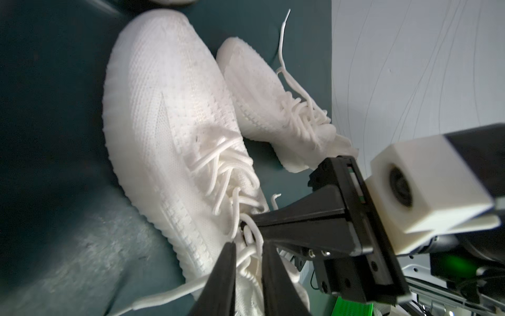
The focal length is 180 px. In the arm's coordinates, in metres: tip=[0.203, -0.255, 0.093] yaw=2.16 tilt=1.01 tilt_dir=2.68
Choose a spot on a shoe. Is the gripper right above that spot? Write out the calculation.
Shoe: at (181, 160)
Where the gripper would land: (195, 229)
Error right in the picture ≈ -0.008 m
Error up in the picture ≈ 0.046 m
Picture right, in the arm's axes = (cos(yaw), sin(yaw)) = (cos(2.16), sin(2.16)) = (-0.556, 0.831)
Picture up, in the arm's axes = (-sin(yaw), cos(yaw)) = (-0.831, -0.556)
Move = error right × picture right + error up × picture up = -0.008 × (-0.556, 0.831) + 0.046 × (-0.831, -0.556) = (-0.034, -0.032) m
Goal = tip + move = (0.203, -0.255) + (-0.034, -0.032) = (0.169, -0.287) m
Distance to move = √((-0.034)² + (-0.032)²) = 0.047 m
Lined up (within 0.02 m)? 0.047 ≥ 0.02, so no
